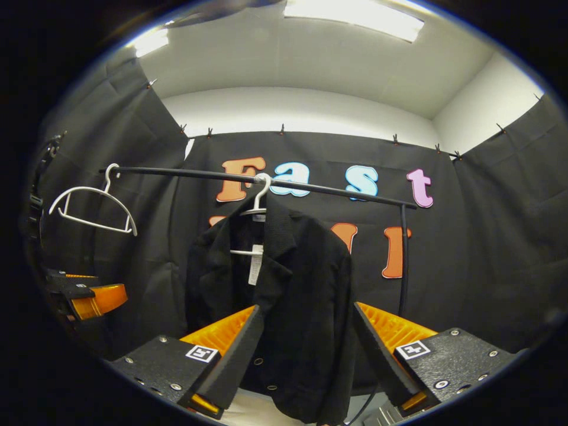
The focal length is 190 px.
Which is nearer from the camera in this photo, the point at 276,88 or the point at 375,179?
the point at 375,179

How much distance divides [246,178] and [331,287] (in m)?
0.33

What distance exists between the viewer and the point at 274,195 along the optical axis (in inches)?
42.94

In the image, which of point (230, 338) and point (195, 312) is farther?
point (195, 312)

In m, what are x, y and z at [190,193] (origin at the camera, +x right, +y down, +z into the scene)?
(-0.609, -0.143, 1.127)

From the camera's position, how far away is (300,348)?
239 millimetres

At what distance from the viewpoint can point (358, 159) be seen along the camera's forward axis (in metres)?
1.11

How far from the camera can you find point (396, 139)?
3.696 feet

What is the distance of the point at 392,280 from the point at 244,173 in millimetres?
1130

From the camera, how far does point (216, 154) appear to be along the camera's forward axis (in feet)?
4.15

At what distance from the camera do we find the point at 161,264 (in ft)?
2.98

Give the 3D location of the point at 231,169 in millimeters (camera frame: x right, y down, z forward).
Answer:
(-350, -325, 1194)

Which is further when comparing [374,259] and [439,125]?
[439,125]

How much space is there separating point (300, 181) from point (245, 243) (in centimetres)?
76.0

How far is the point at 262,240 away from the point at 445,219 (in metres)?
1.20

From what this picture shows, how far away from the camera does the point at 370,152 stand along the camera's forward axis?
1.12m

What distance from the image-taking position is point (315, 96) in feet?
6.71

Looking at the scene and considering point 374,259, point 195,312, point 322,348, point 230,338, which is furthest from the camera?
point 374,259

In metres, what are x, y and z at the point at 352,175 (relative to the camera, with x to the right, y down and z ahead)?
(0.408, -0.260, 1.069)

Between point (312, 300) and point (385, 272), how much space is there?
794 mm

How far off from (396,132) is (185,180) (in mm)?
2263

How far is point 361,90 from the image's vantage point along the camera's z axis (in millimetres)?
1898

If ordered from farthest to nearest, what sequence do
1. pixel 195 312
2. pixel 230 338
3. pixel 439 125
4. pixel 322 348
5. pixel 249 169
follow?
pixel 439 125 > pixel 249 169 > pixel 195 312 > pixel 322 348 > pixel 230 338
